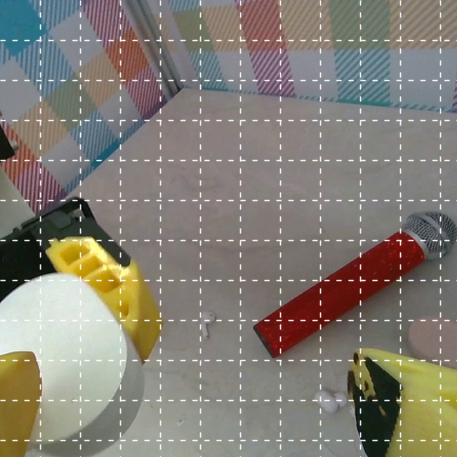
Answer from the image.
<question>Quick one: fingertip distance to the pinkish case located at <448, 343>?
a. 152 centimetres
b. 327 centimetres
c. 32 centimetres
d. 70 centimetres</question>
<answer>c</answer>
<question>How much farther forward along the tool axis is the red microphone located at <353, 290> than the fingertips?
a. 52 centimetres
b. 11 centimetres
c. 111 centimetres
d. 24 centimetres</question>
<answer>d</answer>
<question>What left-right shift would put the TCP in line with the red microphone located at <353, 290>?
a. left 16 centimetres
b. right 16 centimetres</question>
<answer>b</answer>
